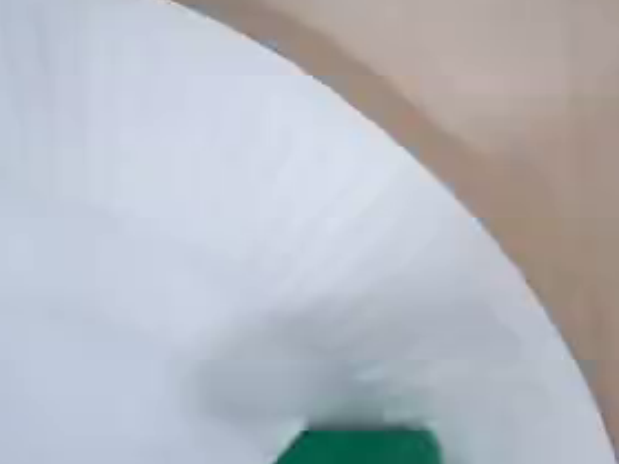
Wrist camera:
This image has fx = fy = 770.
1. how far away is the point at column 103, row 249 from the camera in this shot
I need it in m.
approximately 0.118 m
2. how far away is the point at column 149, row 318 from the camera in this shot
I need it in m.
approximately 0.121 m
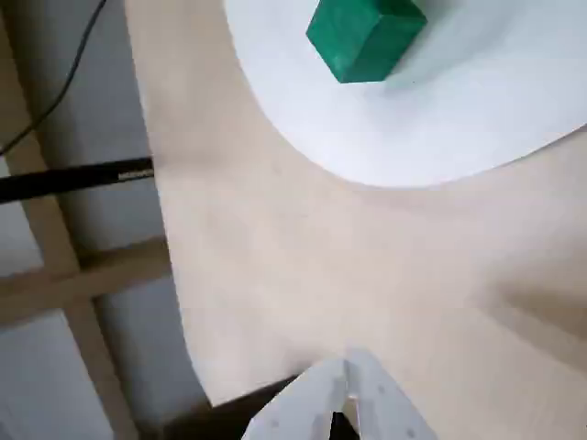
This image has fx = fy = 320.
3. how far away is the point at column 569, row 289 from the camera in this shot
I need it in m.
approximately 0.089 m
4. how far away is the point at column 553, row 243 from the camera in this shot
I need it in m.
approximately 0.089 m
